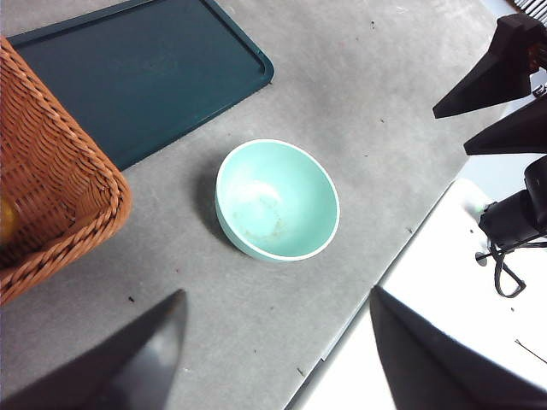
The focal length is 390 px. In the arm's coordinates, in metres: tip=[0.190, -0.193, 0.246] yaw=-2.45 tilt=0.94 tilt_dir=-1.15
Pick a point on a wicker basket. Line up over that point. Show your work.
Wicker basket: pixel (69, 194)
Going straight down, the gripper lands at: (184, 381)
Error right in the image ~ -0.109 m
Error up in the image ~ 0.130 m
Image right, in the arm's axes = (cos(yaw), sin(yaw)) = (cos(-2.45), sin(-2.45)) = (-0.770, -0.638)
Image up, in the arm's axes = (-sin(yaw), cos(yaw)) = (0.638, -0.770)
Move = error right * image right + error up * image up = -0.109 * (-0.770, -0.638) + 0.130 * (0.638, -0.770) = (0.167, -0.031) m
Goal = tip + move = (0.190, -0.193) + (0.167, -0.031) = (0.357, -0.224) m
Length of the move = sqrt(0.167**2 + (-0.031)**2) = 0.170 m
Lined up to begin with (within 0.02 m)? 0.170 >= 0.02, so no
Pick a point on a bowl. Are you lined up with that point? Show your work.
Bowl: pixel (276, 198)
Going straight down, the gripper lands at: (184, 381)
Error right in the image ~ 0.075 m
Error up in the image ~ 0.180 m
Image right, in the arm's axes = (cos(yaw), sin(yaw)) = (cos(-2.45), sin(-2.45)) = (-0.770, -0.638)
Image up, in the arm's axes = (-sin(yaw), cos(yaw)) = (0.638, -0.770)
Move = error right * image right + error up * image up = 0.075 * (-0.770, -0.638) + 0.180 * (0.638, -0.770) = (0.057, -0.186) m
Goal = tip + move = (0.190, -0.193) + (0.057, -0.186) = (0.247, -0.379) m
Length of the move = sqrt(0.057**2 + (-0.186)**2) = 0.195 m
Lined up (within 0.02 m)? 0.195 >= 0.02, so no
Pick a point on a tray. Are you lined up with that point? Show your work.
Tray: pixel (143, 70)
Going straight down, the gripper lands at: (184, 381)
Error right in the image ~ -0.080 m
Error up in the image ~ 0.295 m
Image right, in the arm's axes = (cos(yaw), sin(yaw)) = (cos(-2.45), sin(-2.45)) = (-0.770, -0.638)
Image up, in the arm's axes = (-sin(yaw), cos(yaw)) = (0.638, -0.770)
Move = error right * image right + error up * image up = -0.080 * (-0.770, -0.638) + 0.295 * (0.638, -0.770) = (0.250, -0.176) m
Goal = tip + move = (0.190, -0.193) + (0.250, -0.176) = (0.440, -0.369) m
Length of the move = sqrt(0.250**2 + (-0.176)**2) = 0.306 m
Lined up (within 0.02 m)? 0.306 >= 0.02, so no
